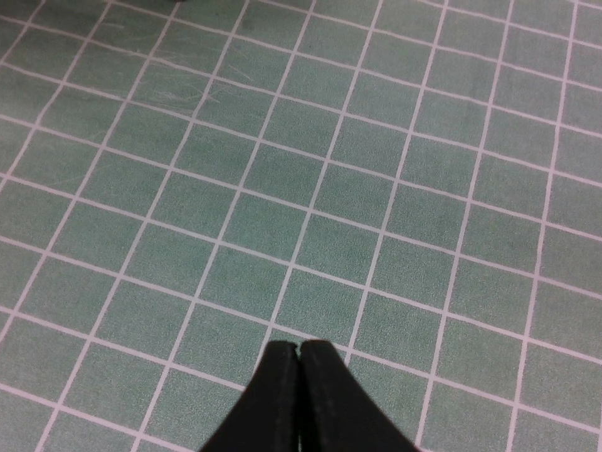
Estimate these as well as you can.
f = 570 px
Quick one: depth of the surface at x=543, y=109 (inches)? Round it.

16 inches.

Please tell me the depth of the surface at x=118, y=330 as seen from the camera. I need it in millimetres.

327 millimetres.

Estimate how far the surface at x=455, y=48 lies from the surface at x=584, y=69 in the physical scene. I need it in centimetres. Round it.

9 centimetres.

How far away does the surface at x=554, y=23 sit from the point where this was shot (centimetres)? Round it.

44 centimetres.

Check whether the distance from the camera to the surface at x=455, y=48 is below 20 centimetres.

No.

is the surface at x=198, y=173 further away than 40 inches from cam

No.

